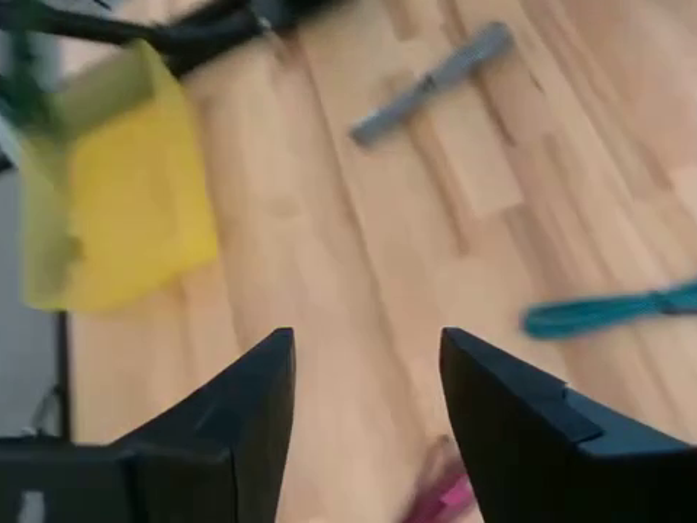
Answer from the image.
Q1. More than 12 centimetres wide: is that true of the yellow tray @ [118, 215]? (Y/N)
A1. Y

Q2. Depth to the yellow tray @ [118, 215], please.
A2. 52.9 centimetres

